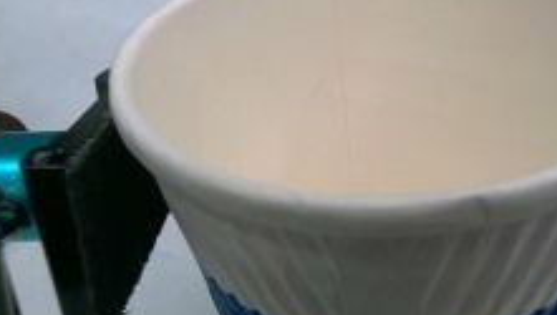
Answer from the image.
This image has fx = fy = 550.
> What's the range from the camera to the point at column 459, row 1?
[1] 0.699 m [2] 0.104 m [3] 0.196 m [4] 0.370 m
2
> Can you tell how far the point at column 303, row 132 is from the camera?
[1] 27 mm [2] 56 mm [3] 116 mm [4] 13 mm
3
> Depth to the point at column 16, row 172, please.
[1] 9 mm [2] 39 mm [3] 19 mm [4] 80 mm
4
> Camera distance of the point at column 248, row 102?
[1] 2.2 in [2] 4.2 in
2
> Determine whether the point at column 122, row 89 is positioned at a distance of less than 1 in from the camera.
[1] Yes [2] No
2
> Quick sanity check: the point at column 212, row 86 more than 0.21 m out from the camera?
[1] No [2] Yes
1
